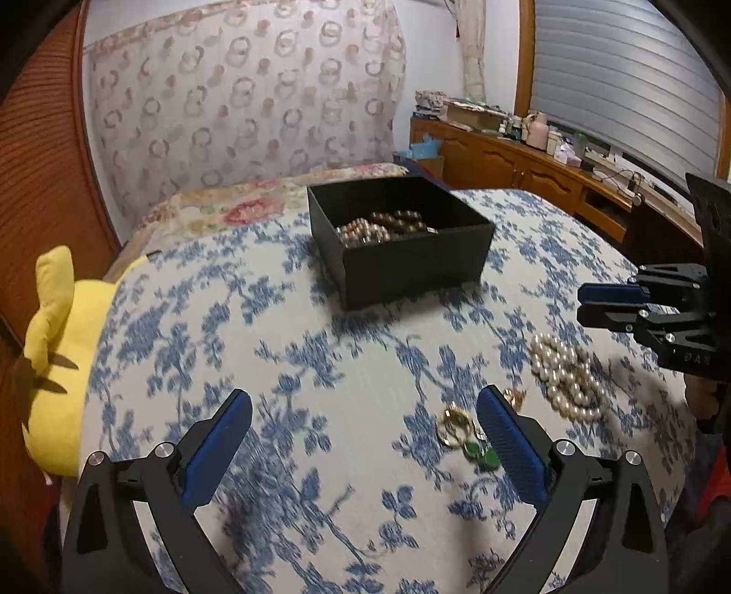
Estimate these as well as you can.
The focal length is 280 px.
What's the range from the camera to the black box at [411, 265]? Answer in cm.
19.7

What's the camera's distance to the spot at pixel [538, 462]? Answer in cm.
6.2

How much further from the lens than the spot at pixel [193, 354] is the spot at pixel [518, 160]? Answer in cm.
103.7

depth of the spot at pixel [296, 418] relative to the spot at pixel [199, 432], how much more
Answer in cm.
7.3

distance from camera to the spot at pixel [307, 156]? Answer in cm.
181.9

